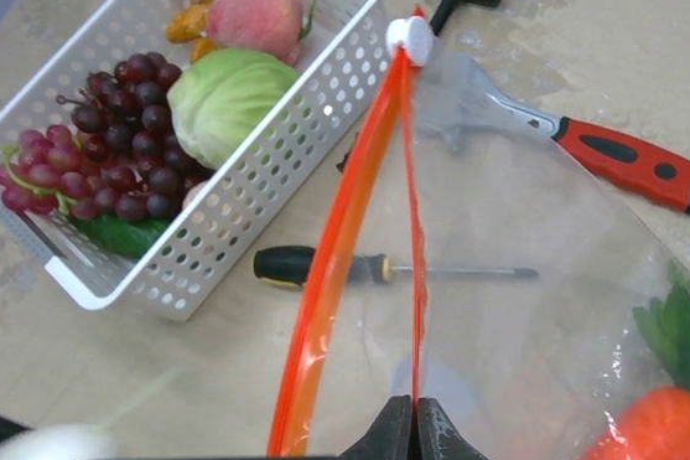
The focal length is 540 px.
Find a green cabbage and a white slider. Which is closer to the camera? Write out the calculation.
Green cabbage: at (229, 88), depth ≈ 36.2 cm
White slider: at (408, 35), depth ≈ 16.7 cm
Compare the depths: 16.7 < 36.2
Closer: white slider
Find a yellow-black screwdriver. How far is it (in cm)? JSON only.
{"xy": [280, 262], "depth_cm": 37.8}
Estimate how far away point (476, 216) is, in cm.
38.5
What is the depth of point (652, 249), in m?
0.346
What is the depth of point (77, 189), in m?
0.391
